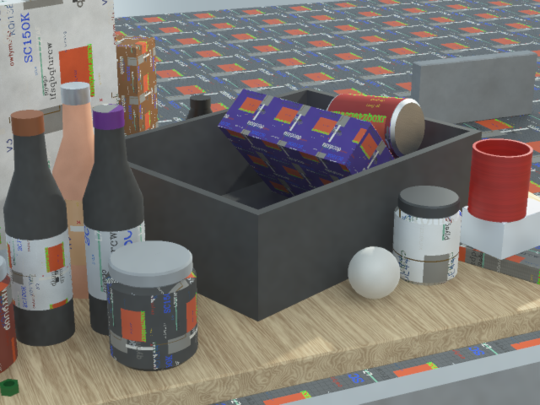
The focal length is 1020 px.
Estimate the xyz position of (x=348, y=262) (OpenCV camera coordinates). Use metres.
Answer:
(0.089, 0.068, 1.155)

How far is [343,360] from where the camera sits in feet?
3.334

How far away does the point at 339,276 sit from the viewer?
1.149 m

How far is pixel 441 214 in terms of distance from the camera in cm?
111.4

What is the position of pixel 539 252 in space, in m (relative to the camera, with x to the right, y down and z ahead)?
(0.313, 0.058, 1.183)

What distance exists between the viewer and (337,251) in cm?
113.3

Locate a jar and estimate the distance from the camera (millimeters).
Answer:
(152, 305), 939 millimeters

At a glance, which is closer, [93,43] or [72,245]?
[72,245]

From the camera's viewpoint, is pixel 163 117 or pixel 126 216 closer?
pixel 126 216

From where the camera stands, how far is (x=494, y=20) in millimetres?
5644

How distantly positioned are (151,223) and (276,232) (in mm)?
175

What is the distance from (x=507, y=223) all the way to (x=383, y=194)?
14.3 cm

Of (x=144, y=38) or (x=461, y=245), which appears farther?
(x=144, y=38)

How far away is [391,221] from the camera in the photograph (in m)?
1.195

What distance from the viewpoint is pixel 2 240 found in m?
1.184

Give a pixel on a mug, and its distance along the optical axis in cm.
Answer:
(499,180), 113.2 cm

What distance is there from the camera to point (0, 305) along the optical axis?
0.939 meters

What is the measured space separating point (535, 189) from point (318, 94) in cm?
187.4

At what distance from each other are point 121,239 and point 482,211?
0.416 m
